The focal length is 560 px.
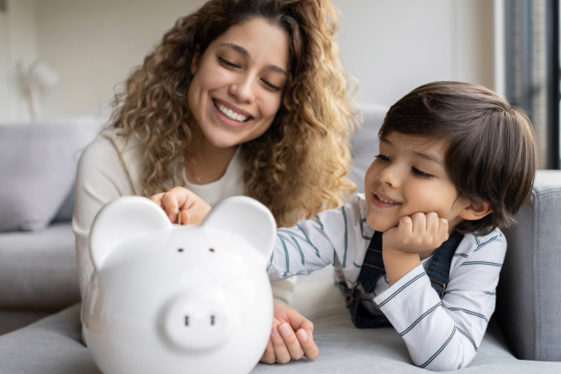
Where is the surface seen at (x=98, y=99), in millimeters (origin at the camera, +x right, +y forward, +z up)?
(-1436, 4458, 686)

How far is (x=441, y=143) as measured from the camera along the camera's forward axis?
93cm

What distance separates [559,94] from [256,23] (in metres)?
1.65

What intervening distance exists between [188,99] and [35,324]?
2.02ft

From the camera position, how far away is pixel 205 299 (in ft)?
1.97

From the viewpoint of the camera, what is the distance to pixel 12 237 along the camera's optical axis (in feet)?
6.62

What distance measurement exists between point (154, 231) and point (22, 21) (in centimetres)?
444

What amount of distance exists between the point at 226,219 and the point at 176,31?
2.94ft

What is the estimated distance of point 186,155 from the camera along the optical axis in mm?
1444

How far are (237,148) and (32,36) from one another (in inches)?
148

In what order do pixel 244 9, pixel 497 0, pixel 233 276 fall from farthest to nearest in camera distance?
pixel 497 0, pixel 244 9, pixel 233 276

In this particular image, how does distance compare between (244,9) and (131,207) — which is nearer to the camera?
(131,207)

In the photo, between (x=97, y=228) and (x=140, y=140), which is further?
(x=140, y=140)

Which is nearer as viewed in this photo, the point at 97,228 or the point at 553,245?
the point at 97,228

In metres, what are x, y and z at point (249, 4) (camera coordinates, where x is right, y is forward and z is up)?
(-0.07, 1.29, 0.42)

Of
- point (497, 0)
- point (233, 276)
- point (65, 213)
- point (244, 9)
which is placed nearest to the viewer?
point (233, 276)

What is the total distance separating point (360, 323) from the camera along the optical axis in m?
1.08

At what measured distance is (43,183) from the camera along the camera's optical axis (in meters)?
2.17

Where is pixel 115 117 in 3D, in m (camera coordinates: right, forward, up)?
(-0.45, 1.53, 0.19)

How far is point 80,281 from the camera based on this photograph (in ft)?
3.98

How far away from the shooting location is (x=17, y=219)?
2125 millimetres

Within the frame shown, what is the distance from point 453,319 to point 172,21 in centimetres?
387

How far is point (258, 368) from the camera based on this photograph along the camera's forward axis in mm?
861
